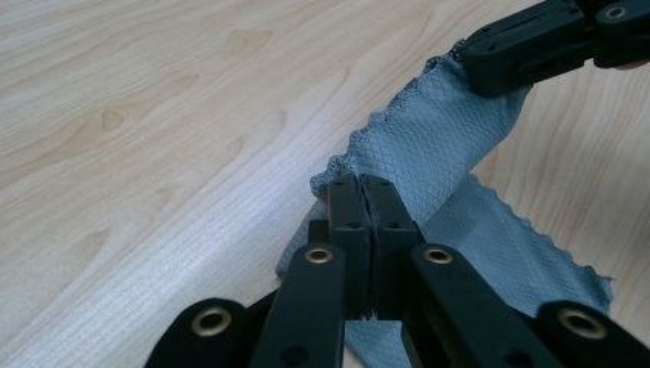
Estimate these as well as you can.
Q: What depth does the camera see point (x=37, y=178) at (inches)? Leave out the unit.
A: 6.5
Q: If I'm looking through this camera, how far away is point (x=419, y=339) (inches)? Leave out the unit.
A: 2.7
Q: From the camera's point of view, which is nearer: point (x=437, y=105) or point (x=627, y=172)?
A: point (x=437, y=105)
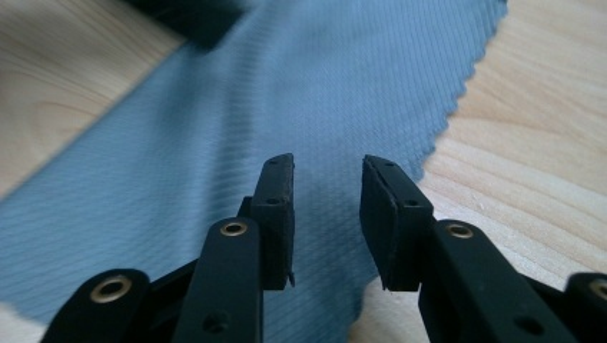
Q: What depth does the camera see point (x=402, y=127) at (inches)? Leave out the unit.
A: 5.3
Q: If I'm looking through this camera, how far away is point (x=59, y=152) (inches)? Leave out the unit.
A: 4.9
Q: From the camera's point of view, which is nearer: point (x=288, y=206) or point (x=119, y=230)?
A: point (x=288, y=206)
